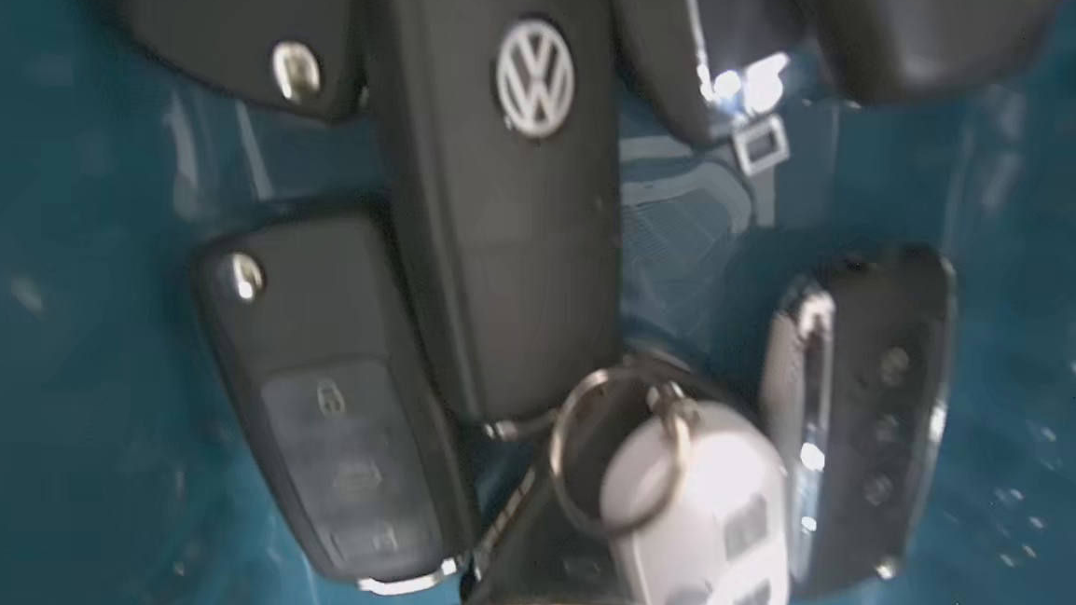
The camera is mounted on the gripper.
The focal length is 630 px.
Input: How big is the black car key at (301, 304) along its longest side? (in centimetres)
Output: Maybe 6.3 centimeters.
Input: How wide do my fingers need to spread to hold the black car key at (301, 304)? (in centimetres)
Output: The black car key at (301, 304): about 3.0 centimeters.
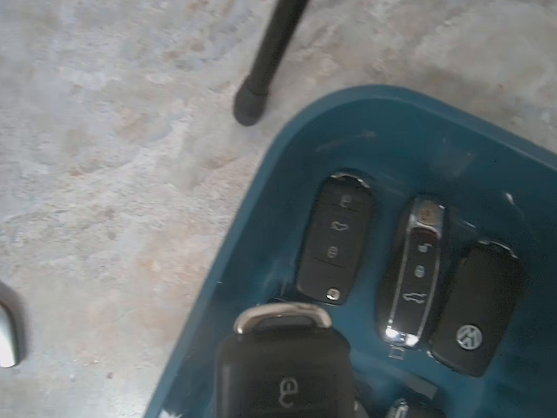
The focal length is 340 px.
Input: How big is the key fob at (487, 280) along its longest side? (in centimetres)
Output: Maybe 6.9 centimeters.
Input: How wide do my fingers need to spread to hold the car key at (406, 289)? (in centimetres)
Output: The car key at (406, 289): about 2.6 centimeters.
